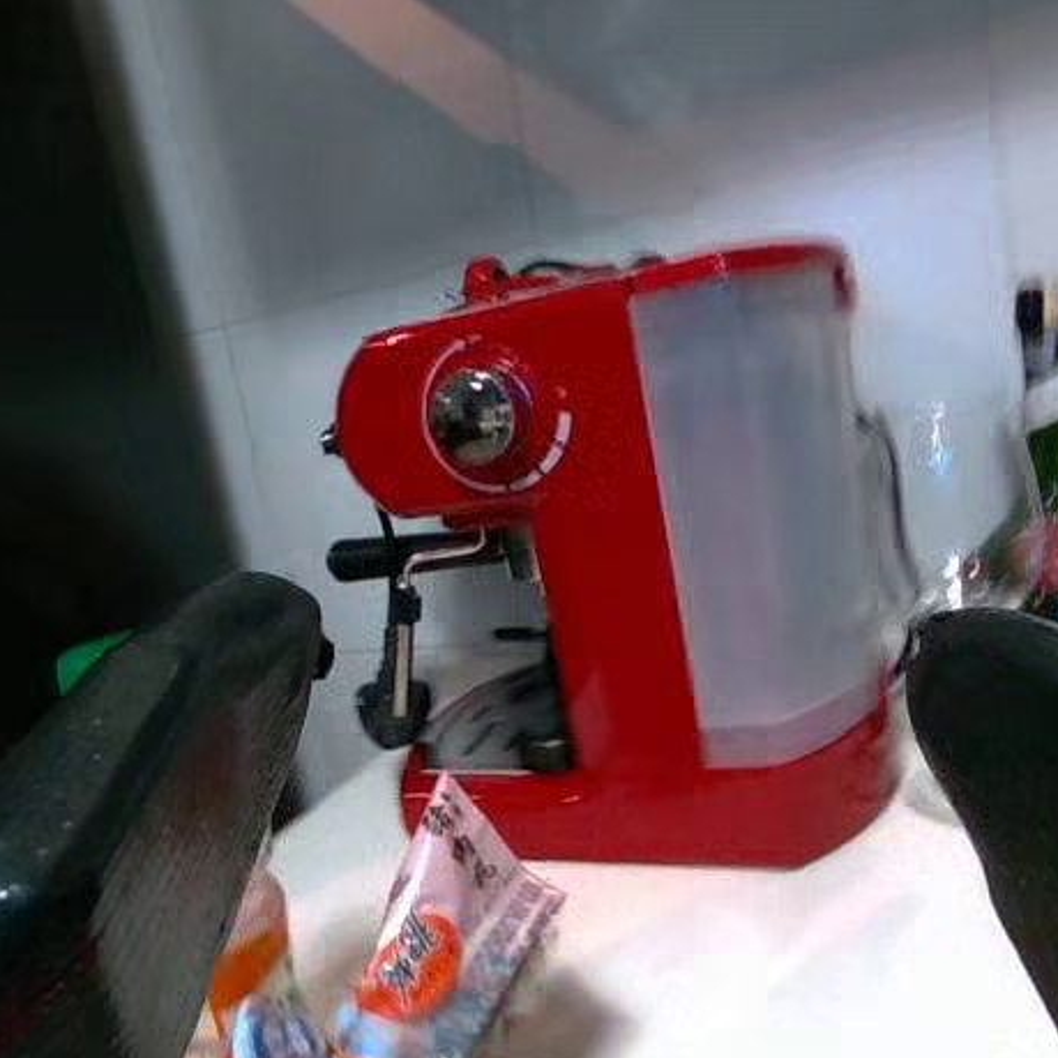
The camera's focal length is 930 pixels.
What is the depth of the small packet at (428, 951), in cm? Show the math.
True size ≈ 3.7 cm
Edge pixels: (382, 931), (512, 990)
Size in pixels = sqrt((512 - 382)^2 + (990 - 931)^2) = 143 px
Depth = focal length * true size / size in pixels = 930 * 3.7 / 143 = 24.1 cm
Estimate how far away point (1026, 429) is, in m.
0.438
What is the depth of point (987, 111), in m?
0.493
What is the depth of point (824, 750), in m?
0.402
